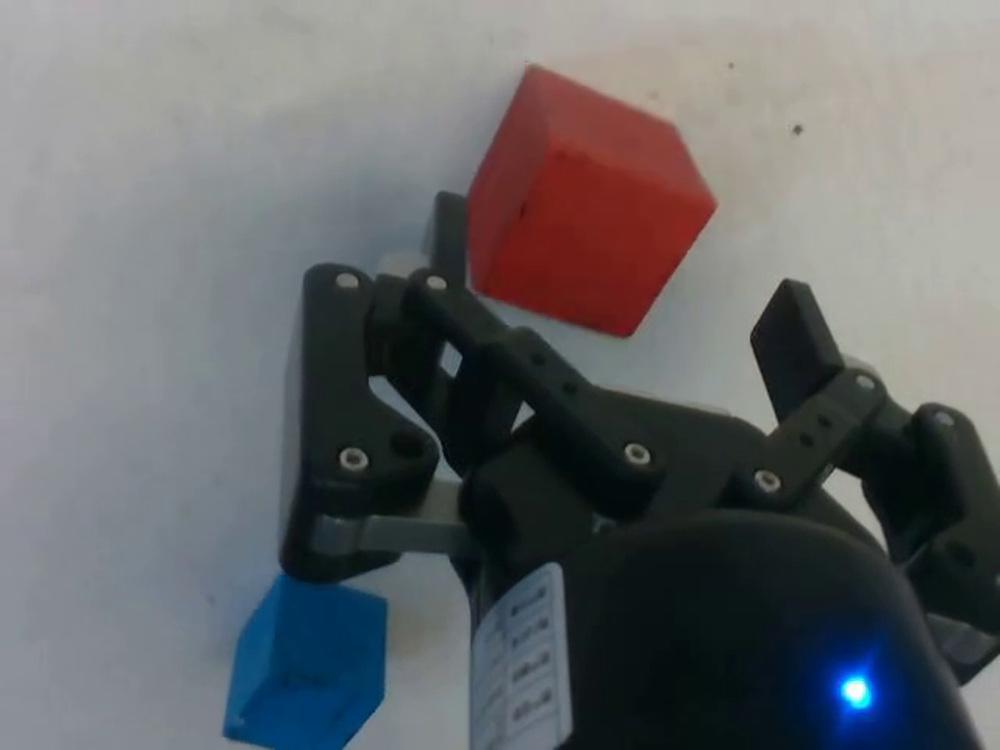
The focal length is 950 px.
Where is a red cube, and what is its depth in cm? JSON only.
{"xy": [586, 202], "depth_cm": 24.2}
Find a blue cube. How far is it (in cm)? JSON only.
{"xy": [308, 661], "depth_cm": 37.3}
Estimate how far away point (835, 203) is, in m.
0.31
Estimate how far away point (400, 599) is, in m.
0.42
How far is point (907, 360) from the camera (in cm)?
35.5
